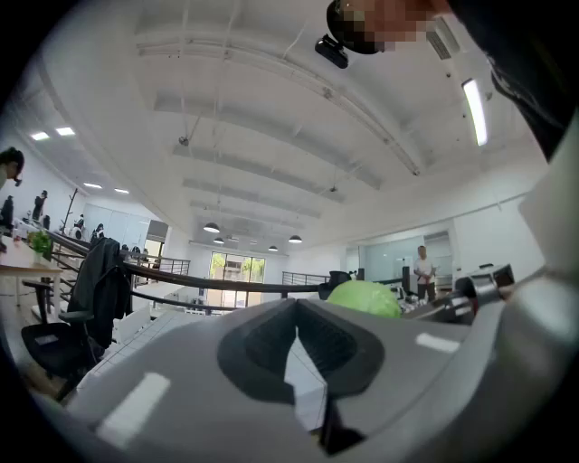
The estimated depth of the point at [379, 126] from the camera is 5.6 ft.
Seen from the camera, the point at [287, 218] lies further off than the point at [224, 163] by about 8.9 ft.
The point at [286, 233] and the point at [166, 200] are 16.3 ft apart.
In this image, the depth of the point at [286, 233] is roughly 21.7 ft.
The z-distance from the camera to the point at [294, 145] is 7.9 ft.
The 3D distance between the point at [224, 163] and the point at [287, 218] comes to 10.9 ft.
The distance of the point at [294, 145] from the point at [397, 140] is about 6.6 ft.
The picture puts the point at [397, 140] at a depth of 6.2 ft.
